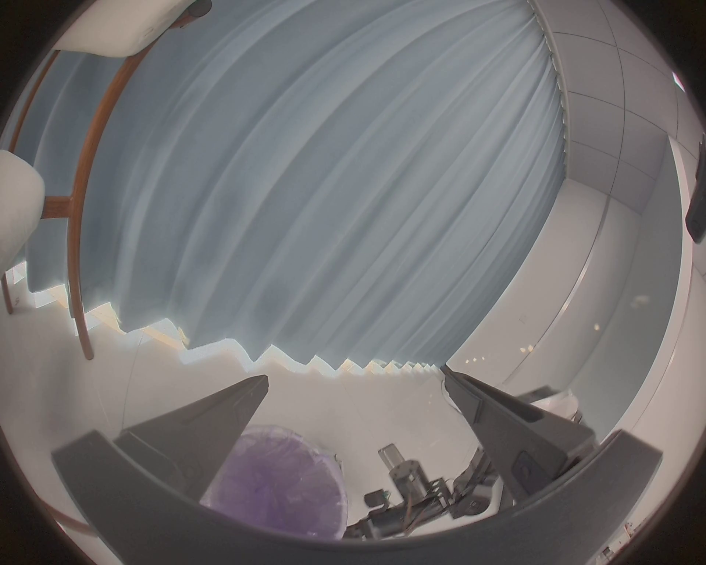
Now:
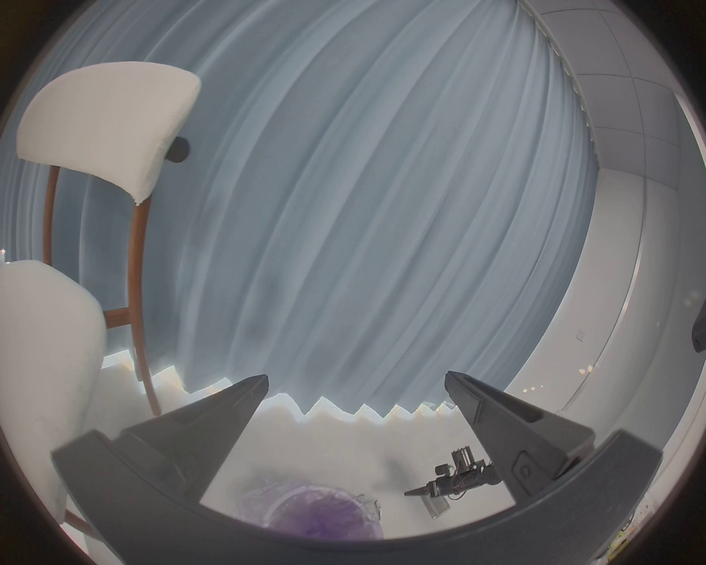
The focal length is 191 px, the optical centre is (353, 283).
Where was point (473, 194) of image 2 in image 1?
[446, 152]
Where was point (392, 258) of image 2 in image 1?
[362, 190]
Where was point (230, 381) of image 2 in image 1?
[173, 324]
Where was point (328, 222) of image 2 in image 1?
[306, 135]
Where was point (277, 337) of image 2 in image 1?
[229, 258]
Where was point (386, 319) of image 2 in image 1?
[346, 260]
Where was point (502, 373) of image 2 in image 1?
[448, 339]
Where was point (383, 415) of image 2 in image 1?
[335, 368]
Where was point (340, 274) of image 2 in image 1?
[306, 202]
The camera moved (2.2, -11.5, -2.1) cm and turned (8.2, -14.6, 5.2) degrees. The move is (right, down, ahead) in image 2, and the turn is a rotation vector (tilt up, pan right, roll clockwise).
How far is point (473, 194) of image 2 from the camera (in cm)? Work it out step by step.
Same point in image 1: (446, 152)
Lens distortion: too large to triangulate
Estimated depth ≈ 51.8 cm
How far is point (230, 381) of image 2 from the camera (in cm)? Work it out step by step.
Same point in image 1: (173, 324)
Lens distortion: too large to triangulate
Estimated depth ≈ 57.3 cm
